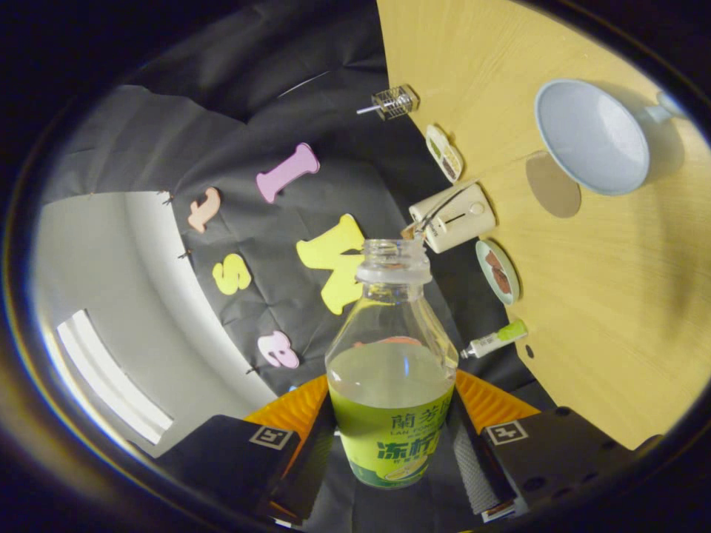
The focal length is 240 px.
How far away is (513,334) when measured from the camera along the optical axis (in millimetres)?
551

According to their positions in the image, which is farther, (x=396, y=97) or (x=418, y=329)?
(x=396, y=97)

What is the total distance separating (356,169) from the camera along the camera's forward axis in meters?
0.788

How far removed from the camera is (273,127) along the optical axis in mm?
824

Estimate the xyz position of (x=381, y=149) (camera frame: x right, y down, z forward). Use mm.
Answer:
(74, -470, 741)

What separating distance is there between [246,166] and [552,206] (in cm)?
112.2

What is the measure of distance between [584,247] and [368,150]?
0.748 meters

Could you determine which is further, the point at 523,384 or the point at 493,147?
the point at 523,384

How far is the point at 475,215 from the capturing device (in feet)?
1.535

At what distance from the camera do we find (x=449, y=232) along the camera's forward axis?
486mm

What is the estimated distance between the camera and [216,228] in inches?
39.81

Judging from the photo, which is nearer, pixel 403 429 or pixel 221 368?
pixel 403 429

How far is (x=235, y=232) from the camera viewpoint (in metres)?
0.985

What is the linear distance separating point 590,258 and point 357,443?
0.388 metres

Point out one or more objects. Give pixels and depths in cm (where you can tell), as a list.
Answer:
- pale blue cup [592, 137]
- bottle [391, 363]: 8.6 cm
- wire holder [392, 102]
- round tan coaster [552, 185]: 24.3 cm
- cream box-shaped appliance [453, 217]: 47.1 cm
- small dish [499, 272]

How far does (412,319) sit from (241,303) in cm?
114.3

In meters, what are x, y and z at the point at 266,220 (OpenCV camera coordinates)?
(-0.376, -0.217, 0.938)

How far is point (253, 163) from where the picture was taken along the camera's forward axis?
2.959 feet
